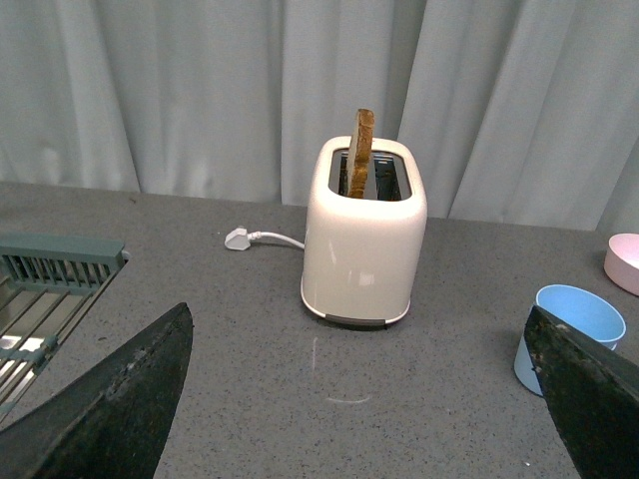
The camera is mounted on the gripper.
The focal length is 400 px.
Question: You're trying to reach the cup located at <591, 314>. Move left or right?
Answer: Right

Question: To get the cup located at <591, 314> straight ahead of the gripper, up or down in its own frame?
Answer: Down

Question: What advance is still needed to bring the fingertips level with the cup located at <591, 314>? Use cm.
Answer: Around 24.3 cm

